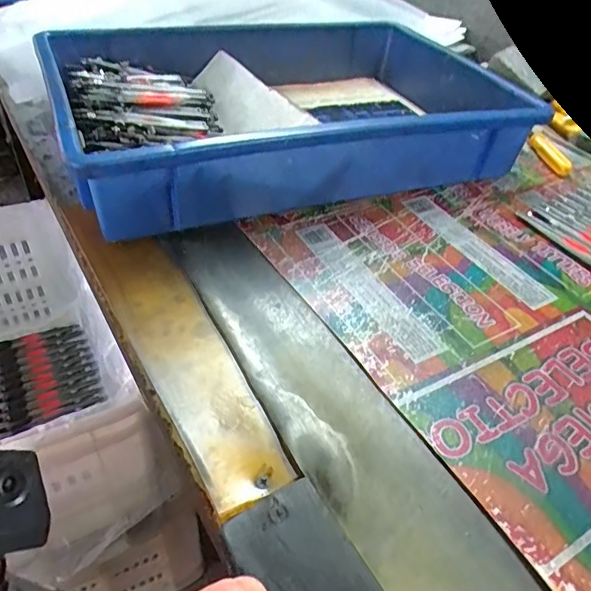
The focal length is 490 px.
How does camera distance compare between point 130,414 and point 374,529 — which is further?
point 130,414

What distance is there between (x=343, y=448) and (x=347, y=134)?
0.241m

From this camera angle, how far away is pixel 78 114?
0.403 m

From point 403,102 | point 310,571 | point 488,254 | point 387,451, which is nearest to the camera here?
point 310,571

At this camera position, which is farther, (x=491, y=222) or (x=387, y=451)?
(x=491, y=222)

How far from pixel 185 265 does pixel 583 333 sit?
286 mm

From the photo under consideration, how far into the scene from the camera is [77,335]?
69.3 cm

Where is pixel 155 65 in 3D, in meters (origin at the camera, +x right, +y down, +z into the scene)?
(-0.148, -0.244, 0.523)

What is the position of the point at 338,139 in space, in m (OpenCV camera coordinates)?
(0.033, -0.121, 0.383)

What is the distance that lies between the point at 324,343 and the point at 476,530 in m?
0.134

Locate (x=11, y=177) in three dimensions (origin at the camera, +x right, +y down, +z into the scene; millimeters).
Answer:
(-822, -342, 1433)

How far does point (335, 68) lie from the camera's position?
2.124ft

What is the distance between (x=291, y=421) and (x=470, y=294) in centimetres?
17.9

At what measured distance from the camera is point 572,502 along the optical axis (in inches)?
10.00

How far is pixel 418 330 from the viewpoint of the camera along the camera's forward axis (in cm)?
33.4

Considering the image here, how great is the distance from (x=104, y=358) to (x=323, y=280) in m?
0.245

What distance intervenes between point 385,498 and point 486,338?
0.142 m

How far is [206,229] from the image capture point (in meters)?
0.393

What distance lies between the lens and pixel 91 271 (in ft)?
1.181

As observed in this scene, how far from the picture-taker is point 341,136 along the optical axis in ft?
1.255

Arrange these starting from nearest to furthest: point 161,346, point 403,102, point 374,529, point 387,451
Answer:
point 374,529 < point 387,451 < point 161,346 < point 403,102

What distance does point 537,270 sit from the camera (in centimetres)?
39.5

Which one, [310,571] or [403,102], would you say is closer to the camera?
[310,571]
